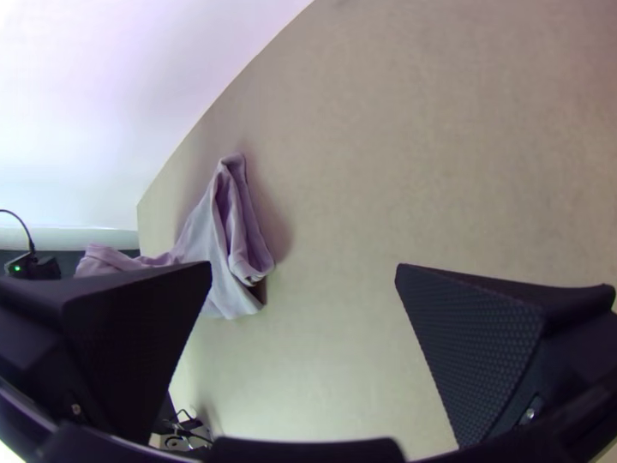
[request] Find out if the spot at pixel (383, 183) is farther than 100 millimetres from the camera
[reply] yes
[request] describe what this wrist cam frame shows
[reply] Two dark gripper fingers over a beige surface with a crumpled light purple cloth near its edge, and a white backdrop behind it.
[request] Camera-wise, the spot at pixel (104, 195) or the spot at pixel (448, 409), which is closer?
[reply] spot at pixel (448, 409)
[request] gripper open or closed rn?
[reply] Open.
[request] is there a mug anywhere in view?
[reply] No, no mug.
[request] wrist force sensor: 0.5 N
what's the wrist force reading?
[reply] The wrist force sensor reads 0.5 N.
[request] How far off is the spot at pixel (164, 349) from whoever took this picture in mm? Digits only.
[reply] 74
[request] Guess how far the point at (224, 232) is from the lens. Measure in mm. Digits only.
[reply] 363
